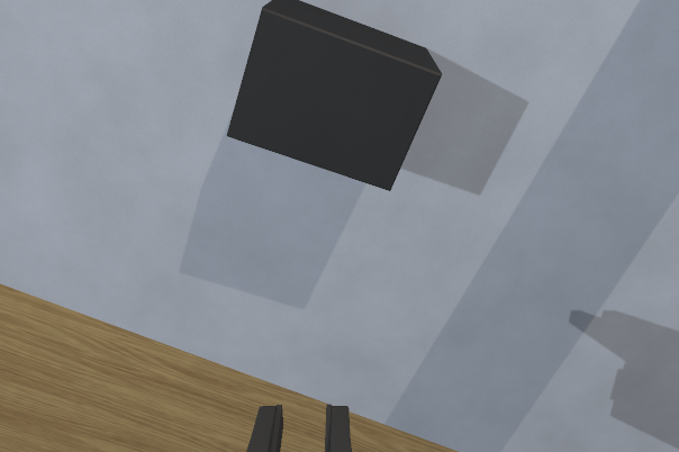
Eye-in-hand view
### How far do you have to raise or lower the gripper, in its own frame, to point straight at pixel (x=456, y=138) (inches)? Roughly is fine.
up: 1 in

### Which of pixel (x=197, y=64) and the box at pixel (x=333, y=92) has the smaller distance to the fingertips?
the box

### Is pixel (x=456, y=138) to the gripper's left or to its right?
right

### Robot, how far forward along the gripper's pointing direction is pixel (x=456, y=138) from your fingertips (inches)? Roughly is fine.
approx. 6 in

